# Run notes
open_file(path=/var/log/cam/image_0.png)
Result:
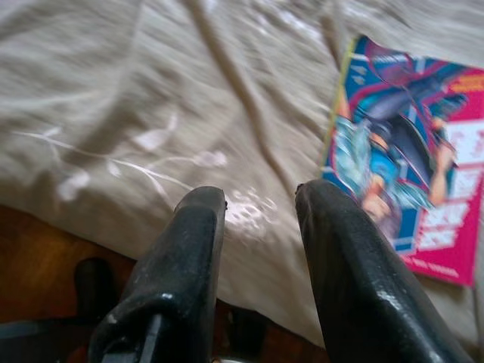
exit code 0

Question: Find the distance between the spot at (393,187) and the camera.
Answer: 10.9 in.

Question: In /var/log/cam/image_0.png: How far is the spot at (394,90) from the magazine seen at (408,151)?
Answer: 2.5 in.

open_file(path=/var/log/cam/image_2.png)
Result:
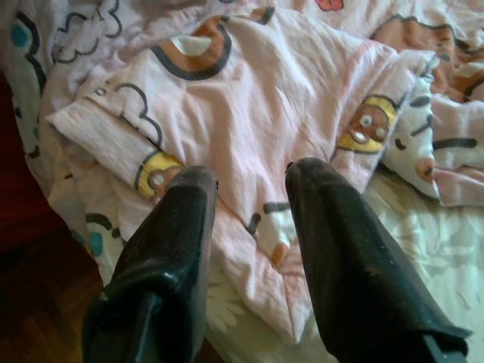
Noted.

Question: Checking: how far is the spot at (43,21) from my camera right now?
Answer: 15.1 in.

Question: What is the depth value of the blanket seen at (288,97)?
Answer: 13.6 in.

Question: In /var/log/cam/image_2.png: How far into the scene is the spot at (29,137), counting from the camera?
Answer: 18.3 in.

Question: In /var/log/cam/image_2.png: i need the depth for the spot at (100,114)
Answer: 11.4 in.

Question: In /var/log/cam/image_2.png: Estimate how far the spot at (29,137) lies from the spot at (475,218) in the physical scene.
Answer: 24.3 in.

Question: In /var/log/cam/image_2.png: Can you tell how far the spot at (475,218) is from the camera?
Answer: 13.9 in.

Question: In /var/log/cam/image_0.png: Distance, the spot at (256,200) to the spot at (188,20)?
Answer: 7.8 in.

